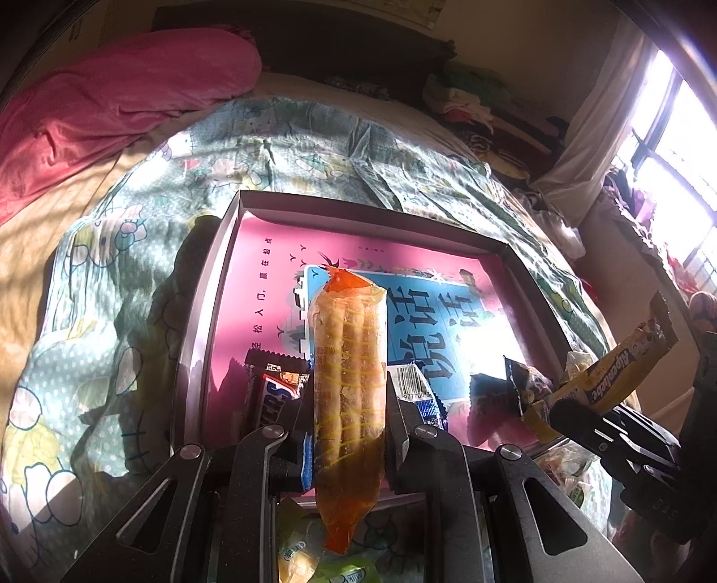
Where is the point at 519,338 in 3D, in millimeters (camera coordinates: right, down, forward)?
(161, 31, 233)

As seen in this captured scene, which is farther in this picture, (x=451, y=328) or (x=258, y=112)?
(x=258, y=112)

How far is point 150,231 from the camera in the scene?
0.174m

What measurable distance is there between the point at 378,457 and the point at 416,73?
208.1cm

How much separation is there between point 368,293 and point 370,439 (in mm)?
51

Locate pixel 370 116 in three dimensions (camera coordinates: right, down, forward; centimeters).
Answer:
(5.6, -60.8, 73.1)

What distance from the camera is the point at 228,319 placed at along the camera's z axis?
16.3cm

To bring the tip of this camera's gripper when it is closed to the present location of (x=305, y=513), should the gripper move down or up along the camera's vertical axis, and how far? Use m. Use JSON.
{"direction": "down", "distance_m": 0.043}

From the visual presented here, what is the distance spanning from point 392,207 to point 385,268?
0.405 ft

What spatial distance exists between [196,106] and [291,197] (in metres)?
0.545

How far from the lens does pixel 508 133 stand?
4.088ft

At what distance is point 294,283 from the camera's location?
0.652ft

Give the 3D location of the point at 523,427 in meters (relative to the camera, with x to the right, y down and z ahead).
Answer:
(0.131, 0.092, 0.169)

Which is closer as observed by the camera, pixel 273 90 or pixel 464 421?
pixel 464 421

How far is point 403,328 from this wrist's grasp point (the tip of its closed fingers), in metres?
0.082

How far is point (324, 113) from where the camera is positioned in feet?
1.431

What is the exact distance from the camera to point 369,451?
8.3 centimetres

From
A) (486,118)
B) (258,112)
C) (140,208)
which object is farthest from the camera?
(486,118)

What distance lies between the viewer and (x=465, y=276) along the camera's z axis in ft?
0.879

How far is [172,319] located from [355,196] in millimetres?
251

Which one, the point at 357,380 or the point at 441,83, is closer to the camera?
the point at 357,380

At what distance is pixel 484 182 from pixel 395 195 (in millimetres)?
361

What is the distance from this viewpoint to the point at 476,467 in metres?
0.065

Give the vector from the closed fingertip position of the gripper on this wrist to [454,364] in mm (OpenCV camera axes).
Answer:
(75, 8, 62)

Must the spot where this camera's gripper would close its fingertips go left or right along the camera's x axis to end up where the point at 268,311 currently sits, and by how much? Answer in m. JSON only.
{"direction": "left", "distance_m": 0.055}

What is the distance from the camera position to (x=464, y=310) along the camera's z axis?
235 millimetres

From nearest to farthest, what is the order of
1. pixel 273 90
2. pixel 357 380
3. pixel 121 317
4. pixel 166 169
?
pixel 357 380 → pixel 121 317 → pixel 166 169 → pixel 273 90
